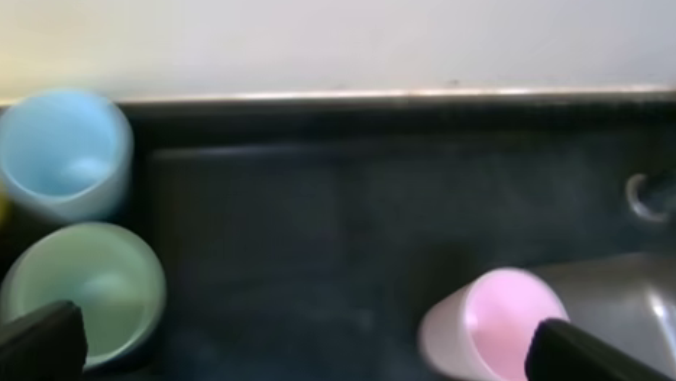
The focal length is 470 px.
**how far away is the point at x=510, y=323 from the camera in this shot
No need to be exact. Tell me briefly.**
That's 13 inches.

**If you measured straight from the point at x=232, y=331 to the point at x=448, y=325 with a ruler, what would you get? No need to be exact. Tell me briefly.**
approx 6 inches

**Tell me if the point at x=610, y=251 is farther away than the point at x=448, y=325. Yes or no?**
Yes.

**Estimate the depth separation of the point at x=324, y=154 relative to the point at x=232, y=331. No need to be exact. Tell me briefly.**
3 inches behind.

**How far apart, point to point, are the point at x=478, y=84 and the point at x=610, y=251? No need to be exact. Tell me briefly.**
The distance is about 9 inches.

